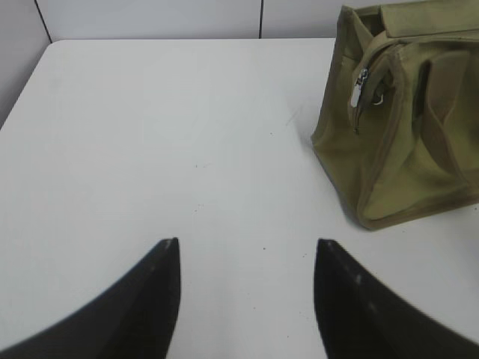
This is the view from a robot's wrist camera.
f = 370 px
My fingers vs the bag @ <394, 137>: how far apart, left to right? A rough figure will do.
14cm to the right
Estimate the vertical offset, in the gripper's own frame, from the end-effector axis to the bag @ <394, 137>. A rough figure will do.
2cm down
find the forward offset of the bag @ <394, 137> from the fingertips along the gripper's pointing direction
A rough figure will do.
22cm
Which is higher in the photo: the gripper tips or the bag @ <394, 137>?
the bag @ <394, 137>
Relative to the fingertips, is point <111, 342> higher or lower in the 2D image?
lower
